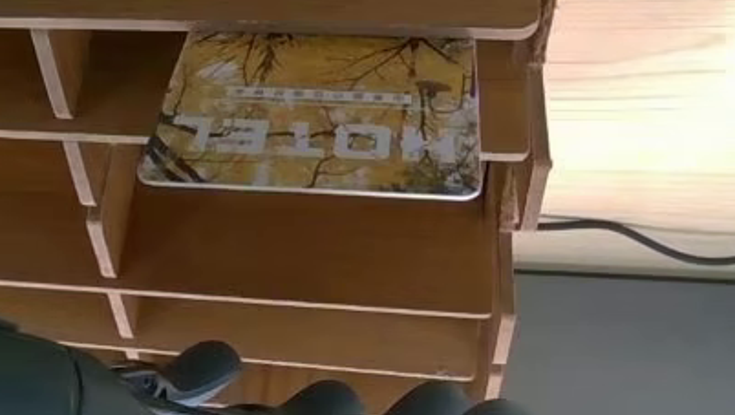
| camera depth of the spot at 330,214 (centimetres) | 21 |
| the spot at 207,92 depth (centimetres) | 14 |
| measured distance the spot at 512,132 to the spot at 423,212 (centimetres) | 5 |
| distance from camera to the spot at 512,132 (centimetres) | 16 |
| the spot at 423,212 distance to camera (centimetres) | 21 |
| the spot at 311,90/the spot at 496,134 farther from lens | spot at 496,134 |
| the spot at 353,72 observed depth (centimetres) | 14 |
